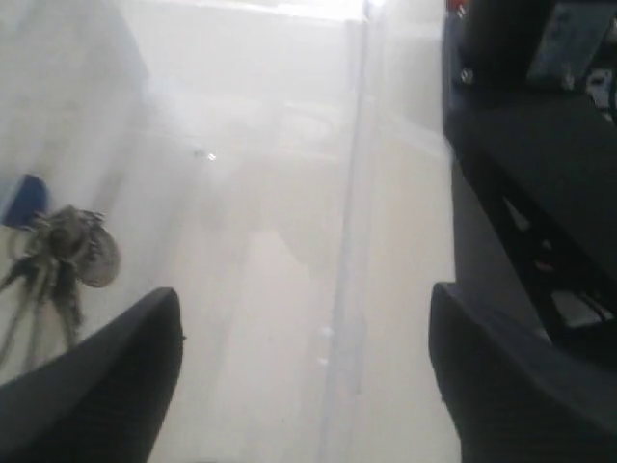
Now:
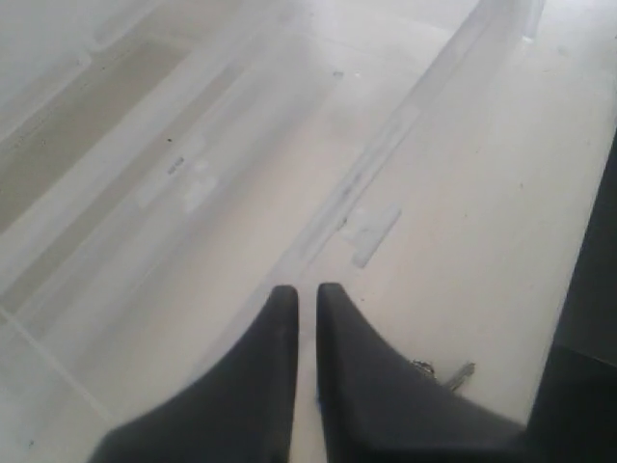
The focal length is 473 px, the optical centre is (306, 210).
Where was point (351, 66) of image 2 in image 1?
[204, 145]
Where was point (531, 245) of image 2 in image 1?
[419, 314]
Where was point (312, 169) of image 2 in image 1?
[192, 271]
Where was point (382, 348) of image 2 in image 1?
on the gripper
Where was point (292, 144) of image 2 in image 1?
[161, 245]
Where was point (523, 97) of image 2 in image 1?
[376, 164]
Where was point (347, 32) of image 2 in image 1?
[190, 107]
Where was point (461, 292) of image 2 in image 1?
[371, 378]
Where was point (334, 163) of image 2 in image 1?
[213, 260]
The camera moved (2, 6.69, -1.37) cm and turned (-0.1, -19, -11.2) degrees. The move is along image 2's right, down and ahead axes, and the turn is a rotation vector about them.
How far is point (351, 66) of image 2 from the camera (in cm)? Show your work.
Match in image 1: (204, 145)
Lens distortion: small
Corrected for the turn = (204, 145) rotated by (0.1, 19, 11.2) degrees = (376, 142)
Disparity in y = 142 - 66 = 76 px
Pixels from centre = 142 - 210 = -68 px
Depth = (focal length × move down - pixels from centre × move ahead) / disparity = (473 × 6.69 - (-68) × (-1.37)) / 76 = (3164.37 - 93.16) / 76 = 3071.21 / 76 = 40.4 cm
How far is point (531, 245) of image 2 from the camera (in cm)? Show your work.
Match in image 1: (419, 314)
Lens distortion: small
Corrected for the turn = (419, 314) rotated by (0.1, 19, 11.2) degrees = (578, 368)
Disparity in y = 368 - 245 = 123 px
Pixels from centre = 368 - 210 = 158 px
Depth = (focal length × move down - pixels from centre × move ahead) / disparity = (473 × 6.69 - 158 × (-1.37)) / 123 = (3164.37 - (-216.46)) / 123 = 3380.83 / 123 = 27.5 cm
